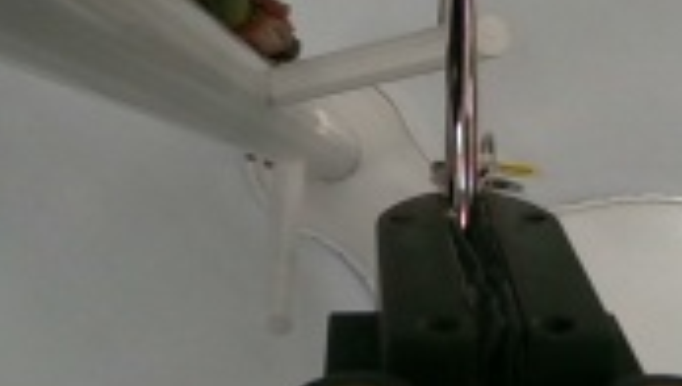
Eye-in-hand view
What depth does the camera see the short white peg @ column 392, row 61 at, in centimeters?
13.4
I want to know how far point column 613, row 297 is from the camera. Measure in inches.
11.0
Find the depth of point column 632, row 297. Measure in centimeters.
27.7
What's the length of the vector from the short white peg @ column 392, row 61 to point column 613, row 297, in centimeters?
17.5
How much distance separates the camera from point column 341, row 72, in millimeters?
151
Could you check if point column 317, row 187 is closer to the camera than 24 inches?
Yes.
